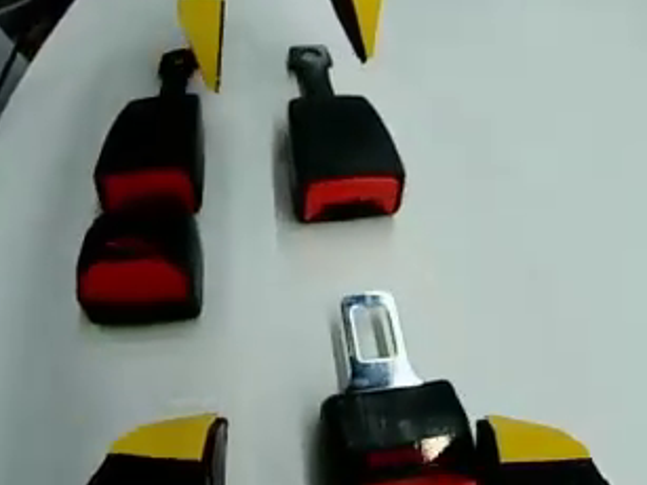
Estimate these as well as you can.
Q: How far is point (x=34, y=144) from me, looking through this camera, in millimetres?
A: 237 mm
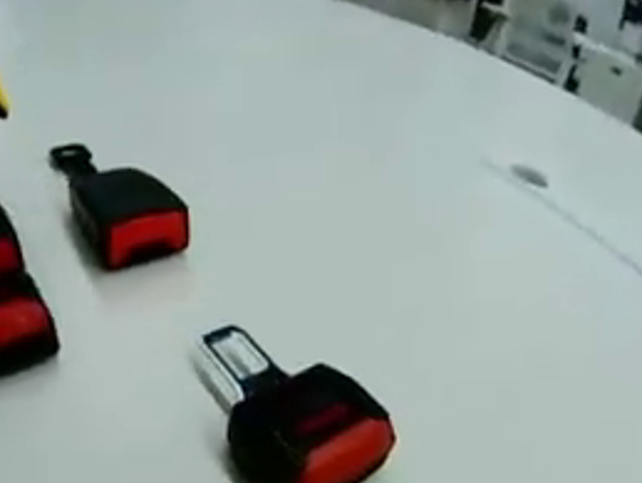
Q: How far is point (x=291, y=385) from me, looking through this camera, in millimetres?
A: 193 mm
